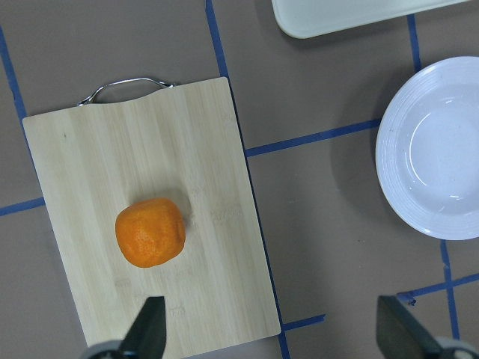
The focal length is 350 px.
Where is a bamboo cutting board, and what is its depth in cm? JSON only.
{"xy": [168, 143], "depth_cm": 41.5}
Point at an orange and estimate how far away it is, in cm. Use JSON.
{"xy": [150, 226], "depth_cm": 35.7}
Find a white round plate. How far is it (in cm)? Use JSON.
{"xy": [428, 134], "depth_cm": 43.9}
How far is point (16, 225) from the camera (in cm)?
42.2
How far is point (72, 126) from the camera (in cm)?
40.6
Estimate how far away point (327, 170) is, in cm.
44.3
